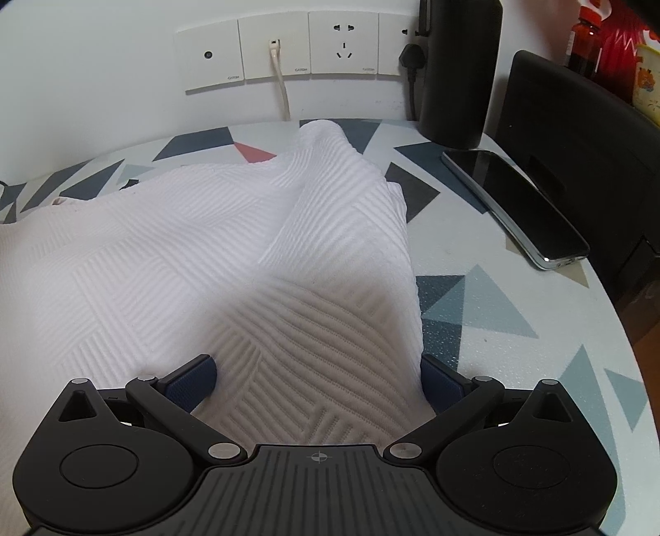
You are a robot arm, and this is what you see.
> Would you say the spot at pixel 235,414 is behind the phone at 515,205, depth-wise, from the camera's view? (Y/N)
N
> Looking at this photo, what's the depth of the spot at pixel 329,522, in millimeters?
39 mm
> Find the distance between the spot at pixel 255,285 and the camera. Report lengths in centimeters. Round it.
16 cm
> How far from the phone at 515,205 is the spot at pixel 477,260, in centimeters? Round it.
8 cm
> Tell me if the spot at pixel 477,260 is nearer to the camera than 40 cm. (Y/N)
Y
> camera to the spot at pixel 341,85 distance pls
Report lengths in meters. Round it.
0.34 m
